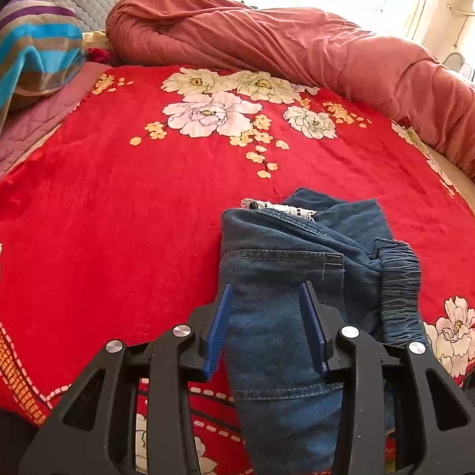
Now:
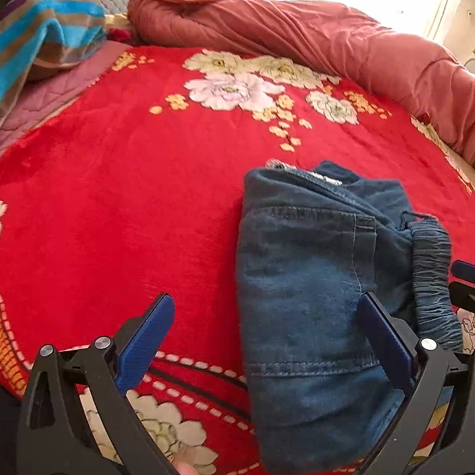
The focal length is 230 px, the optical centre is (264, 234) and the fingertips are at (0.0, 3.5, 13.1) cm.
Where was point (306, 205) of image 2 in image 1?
[277, 247]
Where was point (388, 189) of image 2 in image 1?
[365, 210]
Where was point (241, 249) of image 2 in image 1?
[221, 290]
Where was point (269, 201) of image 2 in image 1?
[244, 244]
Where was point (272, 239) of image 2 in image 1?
[247, 281]
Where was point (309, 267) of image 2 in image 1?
[282, 305]
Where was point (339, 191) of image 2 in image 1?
[310, 227]
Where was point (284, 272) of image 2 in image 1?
[260, 310]
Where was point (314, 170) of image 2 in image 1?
[289, 200]
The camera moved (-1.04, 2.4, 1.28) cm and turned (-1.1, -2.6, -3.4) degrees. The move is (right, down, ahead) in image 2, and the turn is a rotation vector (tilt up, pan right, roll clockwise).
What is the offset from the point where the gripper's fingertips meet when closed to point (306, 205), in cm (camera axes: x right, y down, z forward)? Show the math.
In image 1: (277, 247)
Lens distortion: small
Without the rotation = (277, 247) rotated by (1.1, 2.6, 3.4) degrees = (287, 244)
Disparity in y = 244 - 205 = 39 px
Pixels from centre = 244 - 234 = 10 px
Depth = (focal length * move down - pixels from centre * move ahead) / disparity = (230 * 2.4 - 10 * 1.28) / 39 = (552 - 12.8) / 39 = 539.2 / 39 = 13.8 cm
Right of the camera = (x - centre x) * depth / focal length = (306 - 264) * 13.8 / 230 = 2.5 cm
Down from the camera = (y - centre y) * depth / focal length = (205 - 234) * 13.8 / 230 = -1.7 cm
Offset = (right, down, depth) - fingertips = (2.5, -1.7, 13.8) - (0.0, 3.5, 13.1) = (2.5, -5.2, 0.7) cm
Between the fingers? no
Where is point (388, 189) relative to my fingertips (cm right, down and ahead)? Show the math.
In image 1: (365, 210)
Lens distortion: too large to triangulate
Depth by eye ≈ 21.3 cm
Right of the camera ≈ 13.1 cm
Down from the camera ≈ -4.7 cm
Offset = (right, down, depth) - fingertips = (13.1, -4.7, 21.3) - (0.0, 3.5, 13.1) = (13.1, -8.2, 8.2) cm
Between the fingers? no
